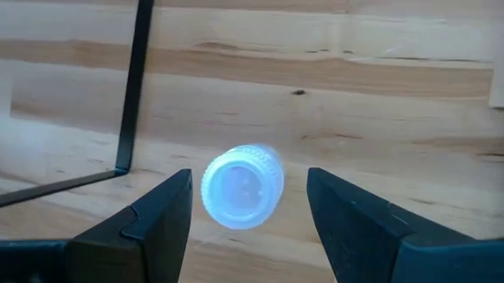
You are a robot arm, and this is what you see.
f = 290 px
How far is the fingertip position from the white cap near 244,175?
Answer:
0.2 inches
